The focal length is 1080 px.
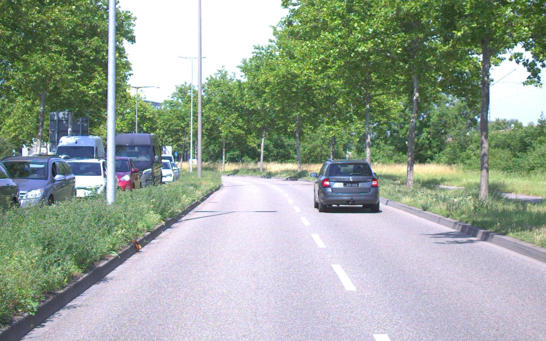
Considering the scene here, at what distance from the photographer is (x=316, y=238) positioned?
20.8 metres

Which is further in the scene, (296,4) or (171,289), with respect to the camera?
(296,4)

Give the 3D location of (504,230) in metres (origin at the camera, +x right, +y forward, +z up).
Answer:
(4.22, 19.73, -1.09)

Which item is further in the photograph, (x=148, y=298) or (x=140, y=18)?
(x=140, y=18)

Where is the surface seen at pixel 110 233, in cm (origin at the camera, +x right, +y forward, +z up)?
(-233, 1555, -90)

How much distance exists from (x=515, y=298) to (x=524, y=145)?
63371 mm

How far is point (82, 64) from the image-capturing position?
5600 cm

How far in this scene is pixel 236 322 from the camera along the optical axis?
10.3 metres

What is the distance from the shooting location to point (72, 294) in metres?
11.3

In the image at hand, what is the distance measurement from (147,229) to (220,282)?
5868 millimetres

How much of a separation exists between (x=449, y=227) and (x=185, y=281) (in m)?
11.7

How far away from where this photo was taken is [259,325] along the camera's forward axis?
10.1 metres

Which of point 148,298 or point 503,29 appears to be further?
point 503,29

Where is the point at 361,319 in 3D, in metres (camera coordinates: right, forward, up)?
(0.85, 10.50, -1.44)

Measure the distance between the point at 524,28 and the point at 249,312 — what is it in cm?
1779

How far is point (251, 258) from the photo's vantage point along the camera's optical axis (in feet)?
55.3

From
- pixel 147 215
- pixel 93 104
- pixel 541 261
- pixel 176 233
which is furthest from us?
pixel 93 104

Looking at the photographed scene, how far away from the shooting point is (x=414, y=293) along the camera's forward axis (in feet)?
41.1

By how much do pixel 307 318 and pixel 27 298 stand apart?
2.69 meters

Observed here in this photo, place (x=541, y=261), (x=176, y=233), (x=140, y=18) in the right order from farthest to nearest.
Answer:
(x=140, y=18) > (x=176, y=233) > (x=541, y=261)

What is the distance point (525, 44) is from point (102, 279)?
1726 cm

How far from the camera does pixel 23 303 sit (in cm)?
937

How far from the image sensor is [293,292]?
12587mm
